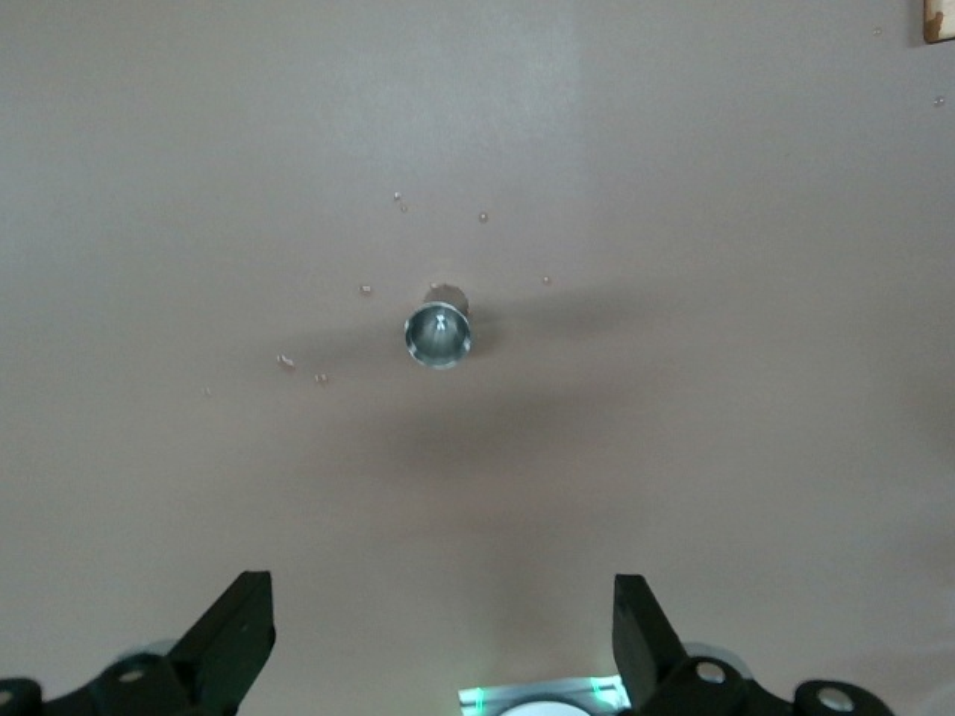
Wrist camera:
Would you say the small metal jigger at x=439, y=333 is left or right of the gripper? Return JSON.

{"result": "left"}

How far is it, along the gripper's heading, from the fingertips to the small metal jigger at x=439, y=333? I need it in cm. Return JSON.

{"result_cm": 28}

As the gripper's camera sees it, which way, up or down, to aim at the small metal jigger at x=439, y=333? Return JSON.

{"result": "up"}

